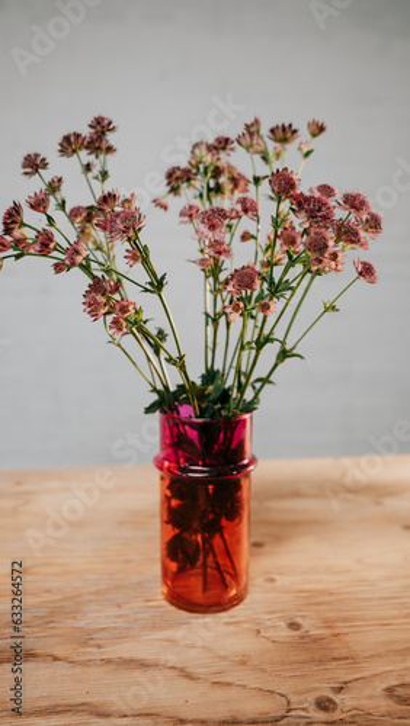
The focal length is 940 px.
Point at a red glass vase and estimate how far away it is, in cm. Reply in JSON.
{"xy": [204, 510], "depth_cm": 81.0}
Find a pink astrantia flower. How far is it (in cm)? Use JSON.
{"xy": [99, 296], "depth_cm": 74.6}
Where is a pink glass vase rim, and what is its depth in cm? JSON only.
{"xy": [204, 420], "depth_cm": 79.5}
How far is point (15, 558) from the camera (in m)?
0.932
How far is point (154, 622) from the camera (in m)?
0.818
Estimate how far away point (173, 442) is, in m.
0.818
